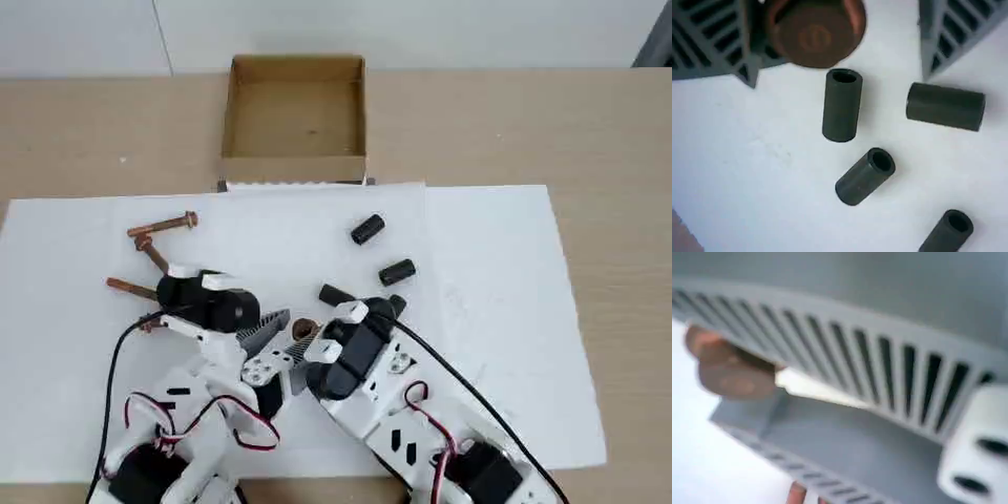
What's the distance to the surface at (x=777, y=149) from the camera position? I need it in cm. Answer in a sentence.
The range from the camera to the surface at (x=777, y=149) is 24.7 centimetres.
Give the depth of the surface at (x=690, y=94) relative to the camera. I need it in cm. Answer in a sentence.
Looking through the camera, the surface at (x=690, y=94) is about 24.9 centimetres away.
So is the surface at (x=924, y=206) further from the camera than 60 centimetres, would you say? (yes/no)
no
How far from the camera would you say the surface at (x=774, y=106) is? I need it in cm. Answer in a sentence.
The distance between the camera and the surface at (x=774, y=106) comes out to 26.0 centimetres.
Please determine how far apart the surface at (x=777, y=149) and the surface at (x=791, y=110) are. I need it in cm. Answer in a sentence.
The straight-line distance between the surface at (x=777, y=149) and the surface at (x=791, y=110) is 4.5 centimetres.
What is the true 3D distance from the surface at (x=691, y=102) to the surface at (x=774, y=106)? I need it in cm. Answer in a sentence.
The Euclidean distance from the surface at (x=691, y=102) to the surface at (x=774, y=106) measures 8.5 centimetres.
